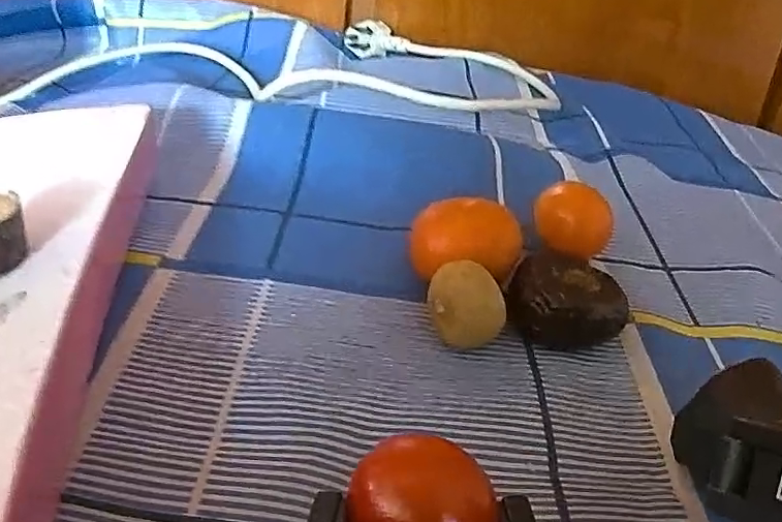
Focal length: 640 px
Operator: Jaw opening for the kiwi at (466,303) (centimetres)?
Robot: 2.5 centimetres.
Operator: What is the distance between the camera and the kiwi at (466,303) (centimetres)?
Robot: 20.3 centimetres.
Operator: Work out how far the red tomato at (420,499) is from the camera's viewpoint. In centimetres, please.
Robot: 10.9 centimetres.
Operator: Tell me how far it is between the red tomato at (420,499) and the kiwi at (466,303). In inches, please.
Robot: 4.1 inches.
